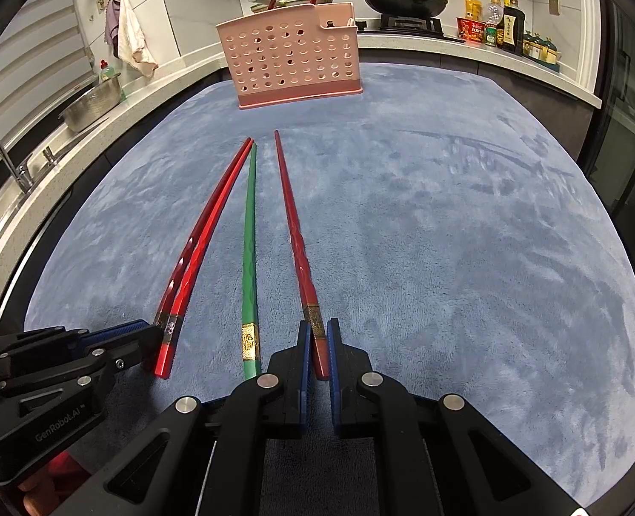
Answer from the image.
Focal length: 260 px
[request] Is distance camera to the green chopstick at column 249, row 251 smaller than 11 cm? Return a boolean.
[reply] False
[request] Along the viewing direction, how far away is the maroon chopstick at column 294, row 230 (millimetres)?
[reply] I'd say 170 mm.
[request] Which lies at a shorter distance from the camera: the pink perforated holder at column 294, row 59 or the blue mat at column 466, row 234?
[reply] The blue mat, I think.
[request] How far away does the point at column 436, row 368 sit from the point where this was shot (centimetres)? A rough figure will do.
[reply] I'd estimate 11 cm.
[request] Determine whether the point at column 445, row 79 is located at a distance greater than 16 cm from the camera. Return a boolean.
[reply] True
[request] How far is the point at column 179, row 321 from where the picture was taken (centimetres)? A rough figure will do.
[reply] Roughly 14 cm from the viewpoint.
